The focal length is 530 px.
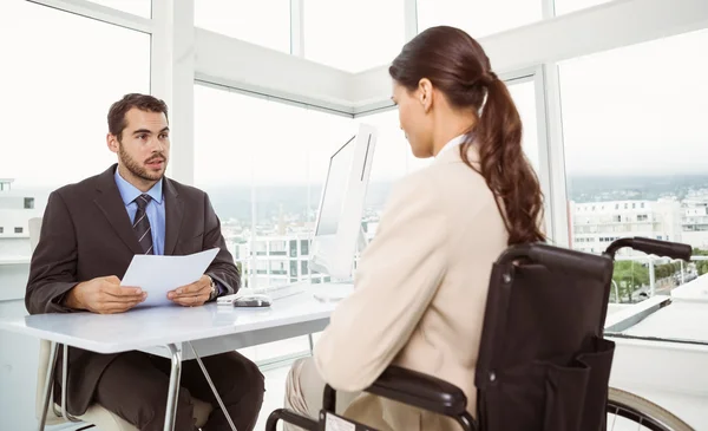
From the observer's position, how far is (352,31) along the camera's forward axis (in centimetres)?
464

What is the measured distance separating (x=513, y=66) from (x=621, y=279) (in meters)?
1.53

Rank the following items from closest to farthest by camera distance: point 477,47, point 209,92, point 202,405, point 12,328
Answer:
1. point 477,47
2. point 12,328
3. point 202,405
4. point 209,92

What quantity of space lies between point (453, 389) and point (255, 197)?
122 inches

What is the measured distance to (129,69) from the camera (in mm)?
3062

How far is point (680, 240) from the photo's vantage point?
309 cm

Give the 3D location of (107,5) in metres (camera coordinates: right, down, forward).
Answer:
(-1.38, -1.18, 2.97)

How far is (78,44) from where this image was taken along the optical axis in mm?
2818

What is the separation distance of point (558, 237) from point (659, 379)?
97 cm

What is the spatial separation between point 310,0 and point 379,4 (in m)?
0.60

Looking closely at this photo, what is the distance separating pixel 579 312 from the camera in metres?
0.86

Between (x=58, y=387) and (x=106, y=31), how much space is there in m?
2.21

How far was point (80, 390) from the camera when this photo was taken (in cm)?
141

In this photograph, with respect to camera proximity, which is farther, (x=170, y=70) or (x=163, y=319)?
(x=170, y=70)

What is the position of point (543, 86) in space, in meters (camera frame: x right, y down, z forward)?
(1.22, -0.83, 3.42)

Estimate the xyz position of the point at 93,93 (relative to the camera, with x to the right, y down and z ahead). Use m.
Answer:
(-1.39, -0.65, 2.84)

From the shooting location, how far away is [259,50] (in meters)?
3.79

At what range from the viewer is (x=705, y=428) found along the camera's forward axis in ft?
7.53

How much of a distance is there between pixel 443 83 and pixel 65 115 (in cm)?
241

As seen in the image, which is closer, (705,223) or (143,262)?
(143,262)

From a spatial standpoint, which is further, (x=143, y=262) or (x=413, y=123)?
(x=143, y=262)

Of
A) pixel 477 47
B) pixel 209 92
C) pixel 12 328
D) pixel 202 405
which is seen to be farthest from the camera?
pixel 209 92

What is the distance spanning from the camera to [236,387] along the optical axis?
167 cm
